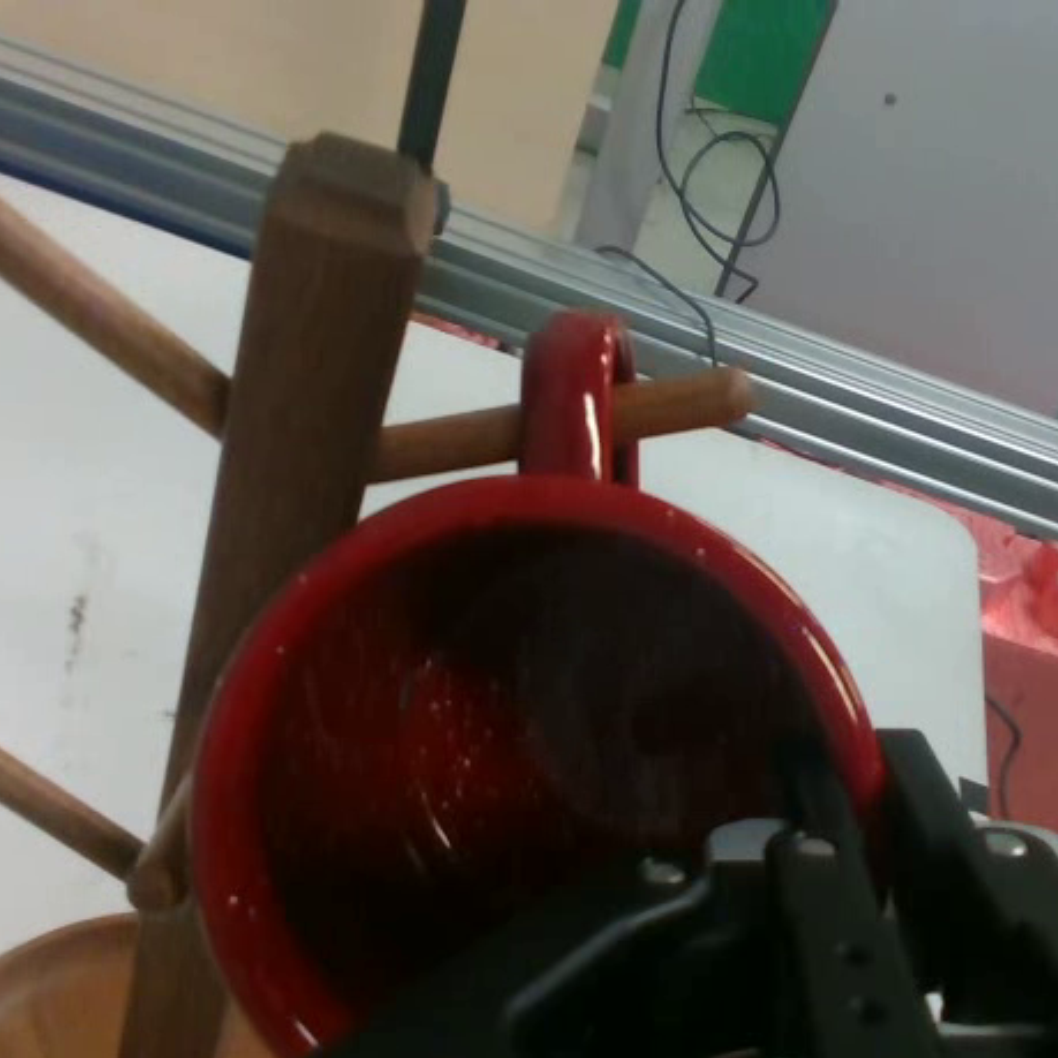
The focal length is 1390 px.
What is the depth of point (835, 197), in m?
1.065
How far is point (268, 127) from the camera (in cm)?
95.9
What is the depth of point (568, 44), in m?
0.921
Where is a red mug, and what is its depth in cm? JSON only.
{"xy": [533, 678], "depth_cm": 22.9}
